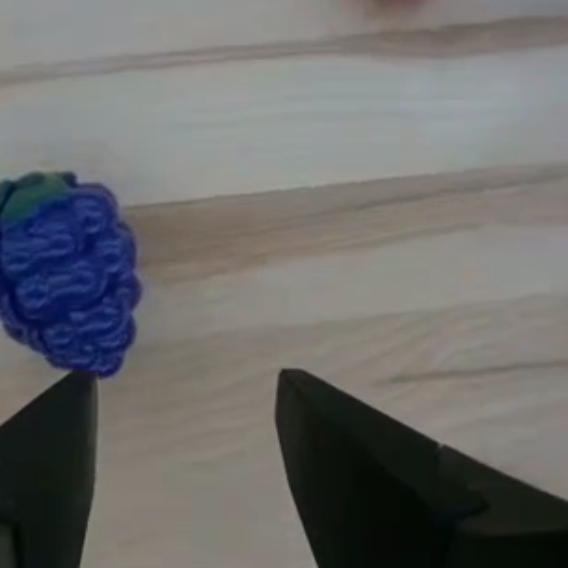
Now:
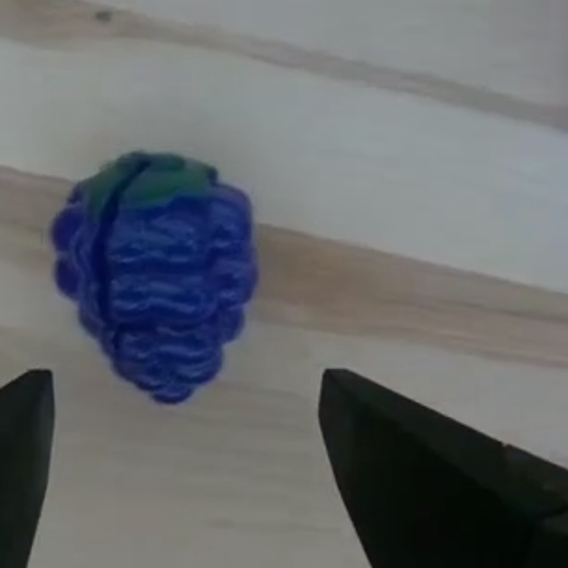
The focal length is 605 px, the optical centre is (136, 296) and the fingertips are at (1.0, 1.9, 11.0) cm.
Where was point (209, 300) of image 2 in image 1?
[100, 277]
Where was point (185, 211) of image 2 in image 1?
[54, 213]
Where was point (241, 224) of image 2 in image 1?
[104, 209]
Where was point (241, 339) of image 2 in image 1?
[144, 303]
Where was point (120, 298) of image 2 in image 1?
[28, 300]
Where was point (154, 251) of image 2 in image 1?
[39, 252]
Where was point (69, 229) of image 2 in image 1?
out of view
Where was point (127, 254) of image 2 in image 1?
[19, 262]
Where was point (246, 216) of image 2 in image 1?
[108, 202]
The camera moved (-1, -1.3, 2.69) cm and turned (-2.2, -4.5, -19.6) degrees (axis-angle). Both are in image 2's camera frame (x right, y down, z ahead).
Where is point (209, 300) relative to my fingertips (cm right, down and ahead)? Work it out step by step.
Same point in image 1: (100, 277)
Lens distortion: small
Without the rotation = (100, 277) rotated by (2.2, 4.5, 19.6) degrees = (159, 251)
Shift in x = 159 − 209 = -50 px
Pixels from centre = 159 − 136 = 23 px
Depth = (focal length × move right − pixels from centre × move ahead) ÷ shift = (605 × (-1) − 23 × 2.69) ÷ (-50) = (-605 − 61.87) ÷ (-50) = -666.87 ÷ (-50) = 13.3 cm
Right of the camera = (x − centre x) × depth ÷ focal length = (209 − 136) × 13.3 ÷ 605 = 1.6 cm
Down from the camera = (y − centre y) × depth ÷ focal length = (300 − 296) × 13.3 ÷ 605 = 0.1 cm
From the fingertips = (right, down, depth) − fingertips = (1.6, 0.1, 13.3) − (1.0, 1.9, 11.0) = (0.6, -1.8, 2.3) cm
Between the fingers? no
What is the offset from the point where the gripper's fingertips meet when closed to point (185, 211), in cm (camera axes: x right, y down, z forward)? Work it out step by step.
Same point in image 1: (54, 213)
Lens distortion: small
Without the rotation = (54, 213) rotated by (2.2, 4.5, 19.6) degrees = (137, 175)
Shift in x = 137 − 185 = -48 px
Pixels from centre = 137 − 136 = 1 px
Depth = (focal length × move right − pixels from centre × move ahead) ÷ shift = (605 × (-1) − 1 × 2.69) ÷ (-48) = (-605 − 2.69) ÷ (-48) = -607.69 ÷ (-48) = 12.7 cm
Right of the camera = (x − centre x) × depth ÷ focal length = (185 − 136) × 12.7 ÷ 605 = 1.0 cm
Down from the camera = (y − centre y) × depth ÷ focal length = (211 − 296) × 12.7 ÷ 605 = -1.8 cm
From the fingertips = (right, down, depth) − fingertips = (1.0, -1.8, 12.7) − (1.0, 1.9, 11.0) = (0.0, -3.7, 1.7) cm
Between the fingers? no
